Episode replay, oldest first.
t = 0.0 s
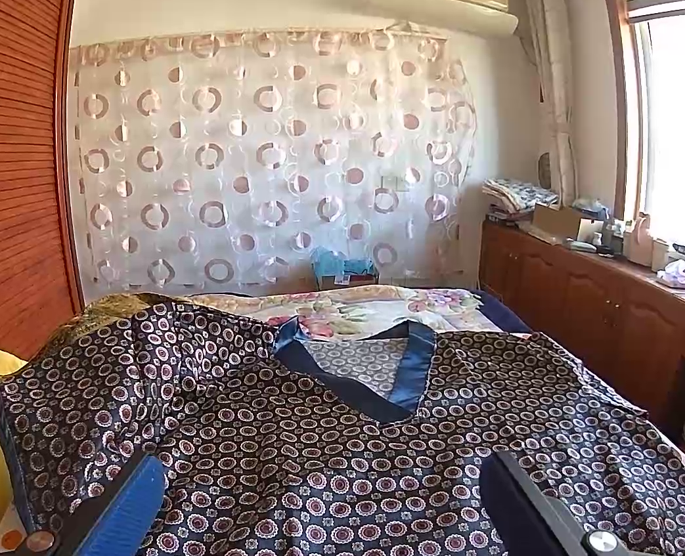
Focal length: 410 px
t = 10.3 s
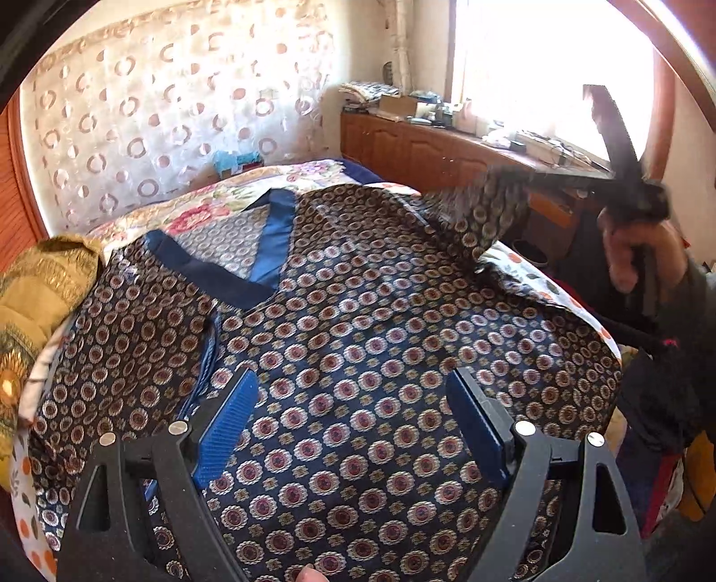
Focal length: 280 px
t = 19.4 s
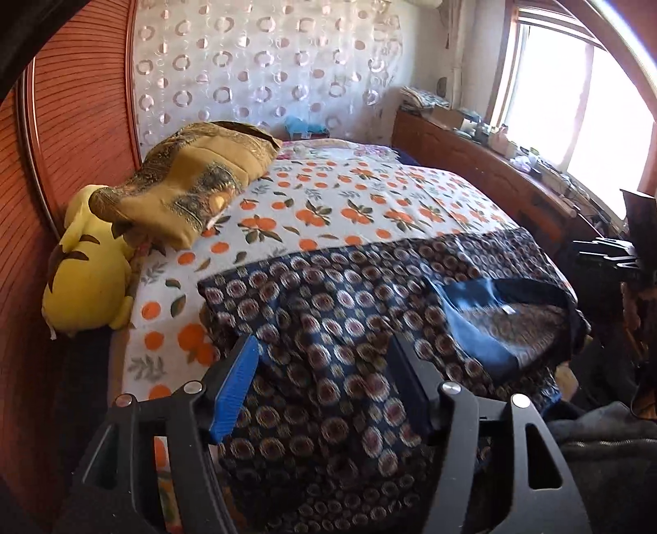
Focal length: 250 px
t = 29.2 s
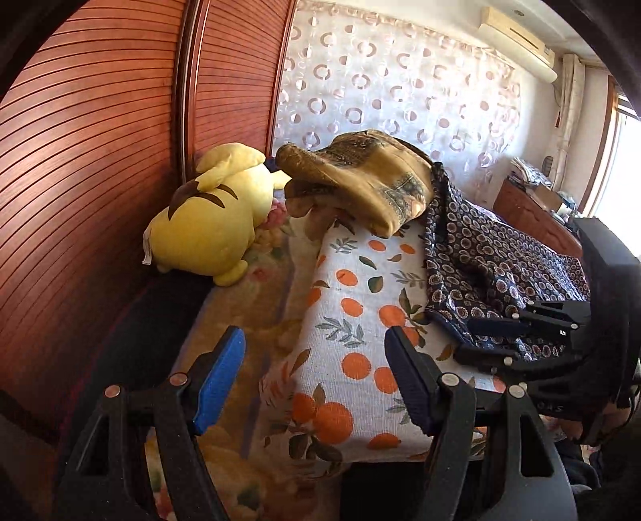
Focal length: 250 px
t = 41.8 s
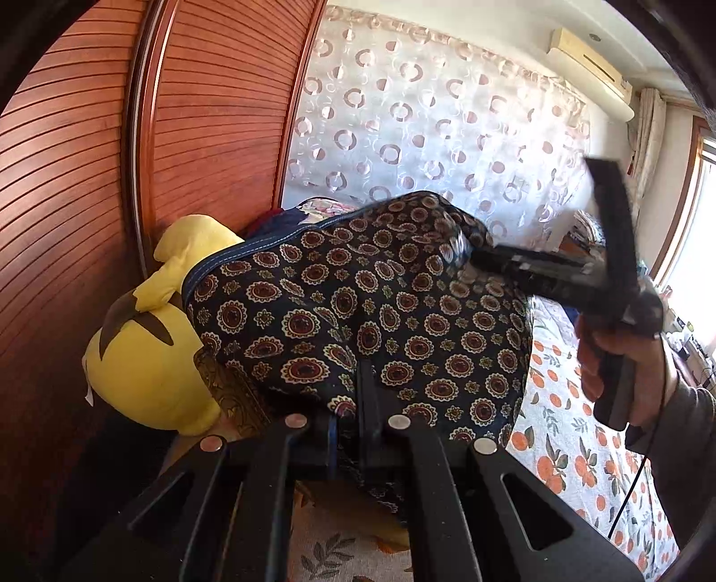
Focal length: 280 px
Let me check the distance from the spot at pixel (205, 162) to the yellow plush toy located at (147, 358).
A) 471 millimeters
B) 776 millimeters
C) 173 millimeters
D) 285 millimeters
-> A
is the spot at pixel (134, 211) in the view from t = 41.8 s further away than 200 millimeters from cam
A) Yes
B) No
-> A
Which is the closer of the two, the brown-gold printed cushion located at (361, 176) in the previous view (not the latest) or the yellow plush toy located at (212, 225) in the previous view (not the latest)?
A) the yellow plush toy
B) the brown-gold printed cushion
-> B
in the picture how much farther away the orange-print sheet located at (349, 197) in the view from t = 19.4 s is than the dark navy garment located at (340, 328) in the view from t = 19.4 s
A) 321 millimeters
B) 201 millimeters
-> B
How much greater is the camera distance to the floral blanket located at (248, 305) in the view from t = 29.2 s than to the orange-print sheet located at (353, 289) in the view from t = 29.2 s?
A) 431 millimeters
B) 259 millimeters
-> B
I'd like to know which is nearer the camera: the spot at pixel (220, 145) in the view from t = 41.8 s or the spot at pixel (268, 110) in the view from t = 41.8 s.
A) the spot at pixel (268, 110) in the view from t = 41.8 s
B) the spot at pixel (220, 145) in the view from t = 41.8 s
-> B
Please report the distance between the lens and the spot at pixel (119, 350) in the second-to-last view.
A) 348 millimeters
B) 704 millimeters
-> A
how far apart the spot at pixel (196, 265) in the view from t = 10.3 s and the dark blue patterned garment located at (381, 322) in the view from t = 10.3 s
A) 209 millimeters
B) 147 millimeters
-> A
